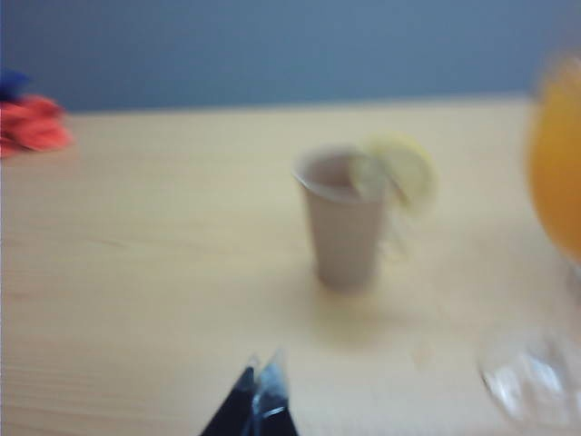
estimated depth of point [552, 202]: 7 in.
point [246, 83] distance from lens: 28 in.
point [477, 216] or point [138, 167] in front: Point [477, 216].
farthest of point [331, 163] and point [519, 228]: Point [519, 228].
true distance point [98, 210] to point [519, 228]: 17 in.
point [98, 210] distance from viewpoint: 18 in.
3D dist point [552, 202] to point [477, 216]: 9 in.
